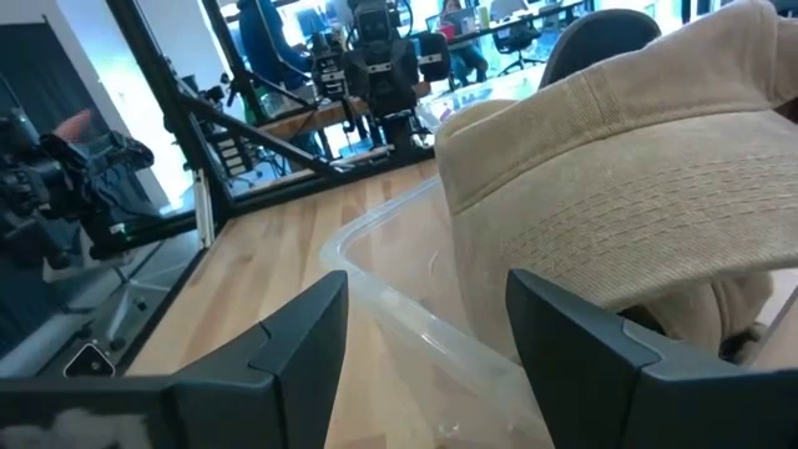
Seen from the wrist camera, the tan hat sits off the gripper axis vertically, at 0.9 inches up.
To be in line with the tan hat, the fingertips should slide 2.5 inches right.
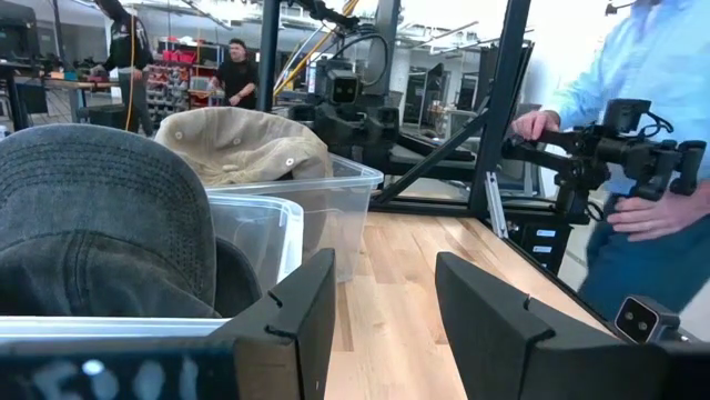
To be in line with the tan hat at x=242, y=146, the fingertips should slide 6.0 inches left.
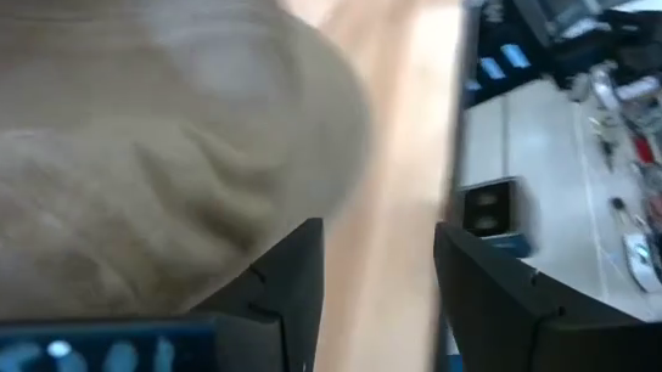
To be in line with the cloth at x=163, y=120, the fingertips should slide 3.4 inches left.
